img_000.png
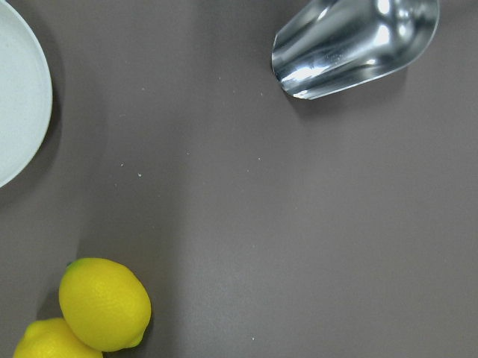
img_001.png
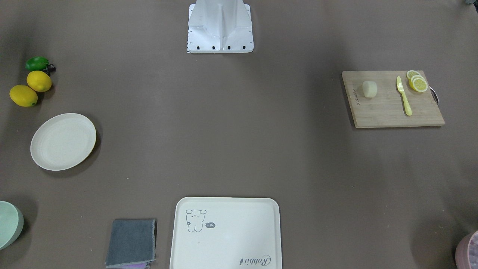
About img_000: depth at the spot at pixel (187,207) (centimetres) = 34
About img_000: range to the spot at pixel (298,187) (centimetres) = 35
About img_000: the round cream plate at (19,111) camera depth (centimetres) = 33
